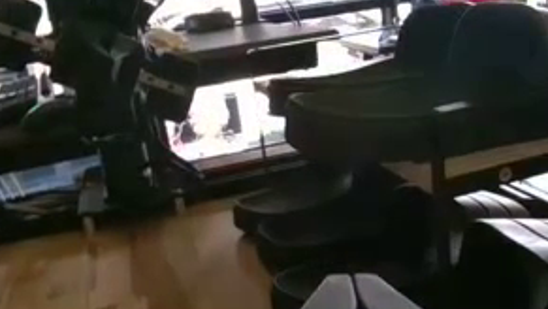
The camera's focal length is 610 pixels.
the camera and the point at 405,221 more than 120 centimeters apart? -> no
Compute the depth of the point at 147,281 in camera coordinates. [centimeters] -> The point at 147,281 sits about 54 centimeters away.
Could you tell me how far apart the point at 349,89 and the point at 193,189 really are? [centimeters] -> 43 centimeters
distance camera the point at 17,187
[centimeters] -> Looks like 102 centimeters.
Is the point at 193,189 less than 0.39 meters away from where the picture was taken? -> no
